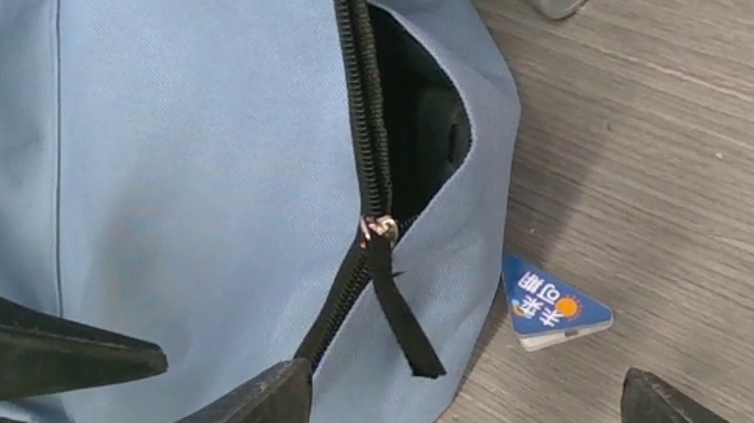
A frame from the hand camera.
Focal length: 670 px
### Choose right or left: where is the bag at (148, 120) relative to the zipper at (367, 263) in the photo?
a) left b) right
a) left

### Estimate from the photo: is the small blue triangular card at (555, 311) within 29 centimetres of the gripper's fingertips in a straight line?
a) No b) Yes
b) Yes

### When the bag at (148, 120) is moved to the small blue triangular card at (555, 311), is the motion up or down in the image?
a) up b) down
b) down

### Would 9.7 centimetres of travel straight ahead put the fingertips further forward than the zipper at (367, 263)?
a) Yes b) No
a) Yes

